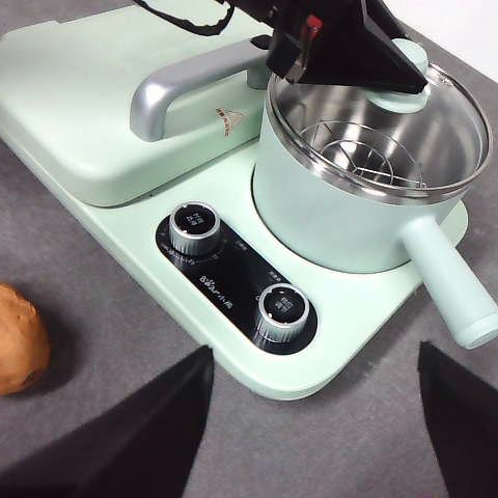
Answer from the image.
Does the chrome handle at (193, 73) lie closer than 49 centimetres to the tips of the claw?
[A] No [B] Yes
[B]
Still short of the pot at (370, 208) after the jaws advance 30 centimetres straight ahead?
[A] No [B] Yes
[A]
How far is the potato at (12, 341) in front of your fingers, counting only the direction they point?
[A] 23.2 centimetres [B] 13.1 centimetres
[B]
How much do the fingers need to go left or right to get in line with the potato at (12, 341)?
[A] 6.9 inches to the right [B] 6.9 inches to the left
[B]
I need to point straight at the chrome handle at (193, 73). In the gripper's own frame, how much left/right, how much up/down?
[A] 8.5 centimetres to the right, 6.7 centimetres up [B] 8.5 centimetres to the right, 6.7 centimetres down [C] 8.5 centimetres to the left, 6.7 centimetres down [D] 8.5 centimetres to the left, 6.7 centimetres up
[D]
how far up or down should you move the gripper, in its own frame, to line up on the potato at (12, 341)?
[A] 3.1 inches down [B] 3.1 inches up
[A]
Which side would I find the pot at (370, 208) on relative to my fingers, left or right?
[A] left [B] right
[B]
